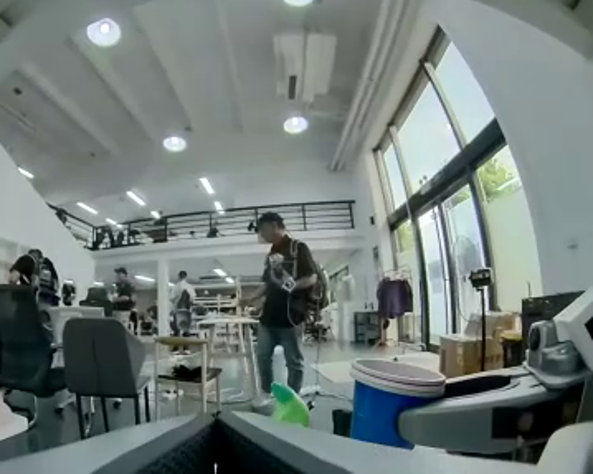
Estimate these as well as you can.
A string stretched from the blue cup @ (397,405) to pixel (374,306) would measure 571cm.
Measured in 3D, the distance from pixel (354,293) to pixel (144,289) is 558cm.
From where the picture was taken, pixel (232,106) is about 589cm away.
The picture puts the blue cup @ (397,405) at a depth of 14cm.
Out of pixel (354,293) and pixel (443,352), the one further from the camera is pixel (354,293).
